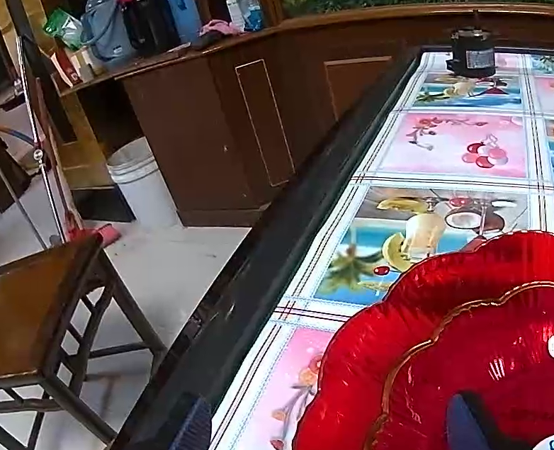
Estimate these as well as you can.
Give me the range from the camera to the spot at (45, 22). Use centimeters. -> Its depth is about 160 cm.
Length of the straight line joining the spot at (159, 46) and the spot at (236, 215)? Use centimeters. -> Around 73 cm, point to point.
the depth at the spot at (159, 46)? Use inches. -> Depth: 59 in.
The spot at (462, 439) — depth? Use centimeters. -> Roughly 9 cm from the viewpoint.
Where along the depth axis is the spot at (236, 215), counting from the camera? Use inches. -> The camera is 69 in from the spot at (236, 215).
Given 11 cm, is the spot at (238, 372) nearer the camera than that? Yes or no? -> no
